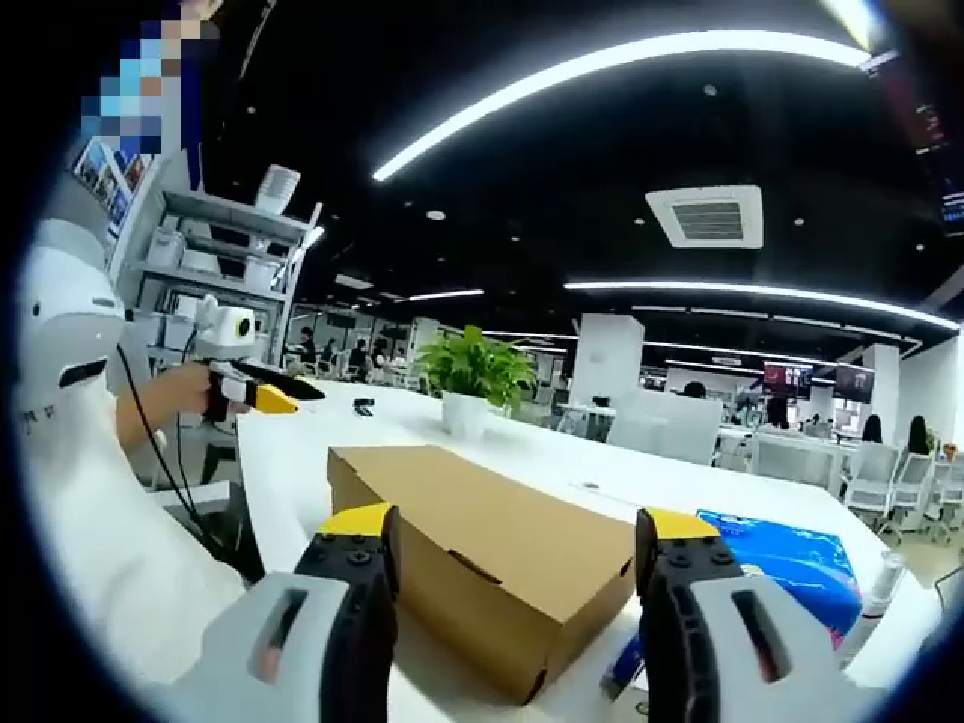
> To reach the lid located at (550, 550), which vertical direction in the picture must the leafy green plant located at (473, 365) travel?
down
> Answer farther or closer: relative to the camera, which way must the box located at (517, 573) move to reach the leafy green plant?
farther
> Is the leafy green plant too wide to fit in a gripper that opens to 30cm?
nope
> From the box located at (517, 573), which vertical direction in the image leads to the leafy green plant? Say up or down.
up
